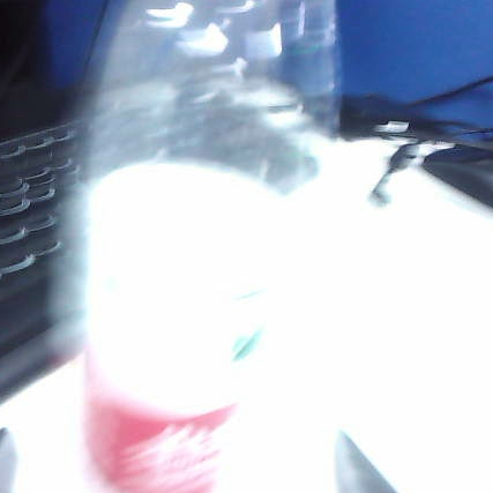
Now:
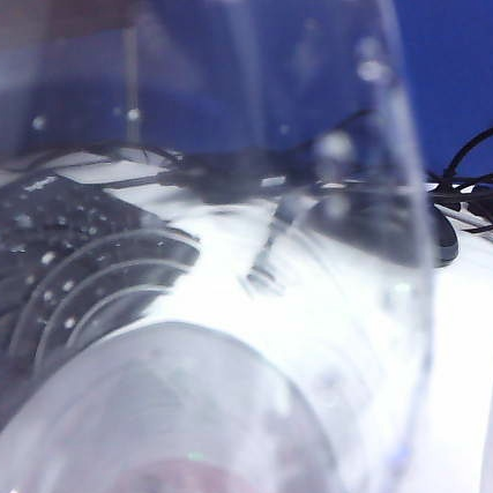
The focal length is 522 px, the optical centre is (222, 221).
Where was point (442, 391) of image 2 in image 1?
out of view
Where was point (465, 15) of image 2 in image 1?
out of view
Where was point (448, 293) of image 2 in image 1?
out of view
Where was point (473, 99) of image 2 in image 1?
out of view
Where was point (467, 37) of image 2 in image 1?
out of view
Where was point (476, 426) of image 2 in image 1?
out of view
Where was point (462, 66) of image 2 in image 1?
out of view
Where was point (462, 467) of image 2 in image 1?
out of view
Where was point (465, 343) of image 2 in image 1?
out of view
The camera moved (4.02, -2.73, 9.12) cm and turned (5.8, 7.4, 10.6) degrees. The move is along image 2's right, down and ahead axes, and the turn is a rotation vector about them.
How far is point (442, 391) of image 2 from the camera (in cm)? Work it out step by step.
In image 1: out of view, so can't triangulate
Estimated depth ≈ 26.5 cm
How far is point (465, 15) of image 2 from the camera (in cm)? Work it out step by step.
In image 1: out of view, so can't triangulate
Estimated depth ≈ 50.7 cm
